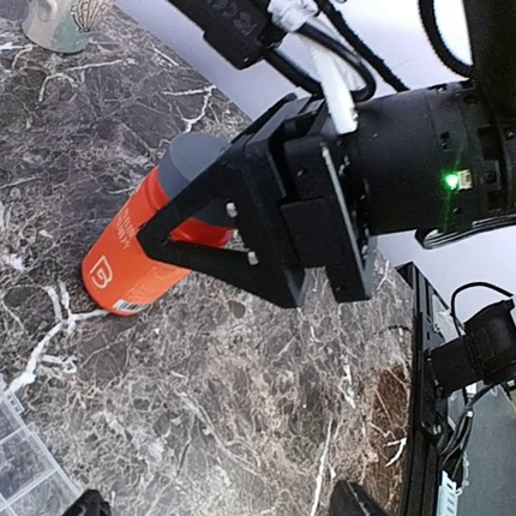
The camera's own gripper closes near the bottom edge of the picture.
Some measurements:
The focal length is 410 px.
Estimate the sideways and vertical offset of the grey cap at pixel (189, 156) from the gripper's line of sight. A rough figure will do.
It needs 1 inch to the left and 3 inches up.
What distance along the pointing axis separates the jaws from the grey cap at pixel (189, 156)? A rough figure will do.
5 inches or so.
